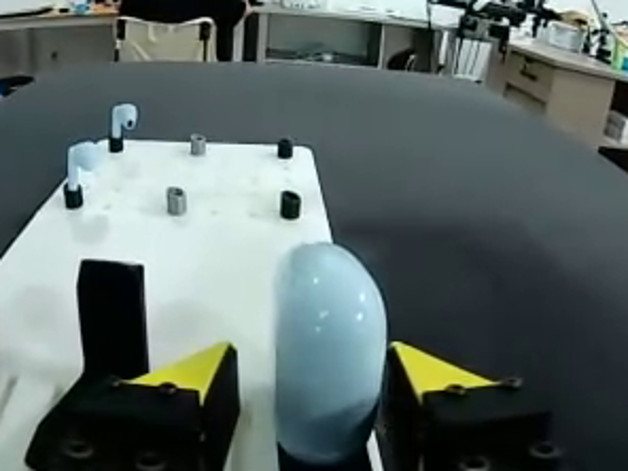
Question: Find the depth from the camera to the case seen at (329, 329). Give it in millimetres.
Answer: 89

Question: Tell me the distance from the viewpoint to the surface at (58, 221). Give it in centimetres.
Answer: 20.8

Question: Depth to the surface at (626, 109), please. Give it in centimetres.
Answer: 169.6

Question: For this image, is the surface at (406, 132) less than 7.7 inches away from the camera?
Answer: No.

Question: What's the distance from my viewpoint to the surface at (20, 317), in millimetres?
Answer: 147

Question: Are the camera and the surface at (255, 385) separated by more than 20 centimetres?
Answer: No.

